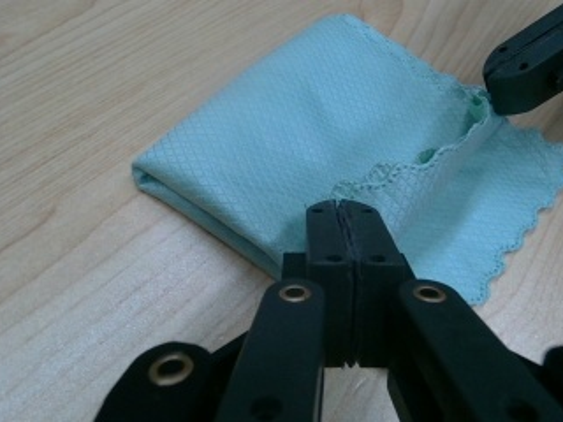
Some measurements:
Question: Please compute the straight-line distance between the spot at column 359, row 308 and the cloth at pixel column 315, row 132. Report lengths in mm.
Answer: 81 millimeters.

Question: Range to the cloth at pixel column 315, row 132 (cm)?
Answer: 14.1 centimeters.

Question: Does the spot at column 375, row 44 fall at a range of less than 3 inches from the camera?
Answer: No.

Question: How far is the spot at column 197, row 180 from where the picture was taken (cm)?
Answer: 11.5 centimeters.

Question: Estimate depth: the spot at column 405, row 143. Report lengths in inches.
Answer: 5.8 inches.

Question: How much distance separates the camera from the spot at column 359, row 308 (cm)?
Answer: 7.6 centimeters.

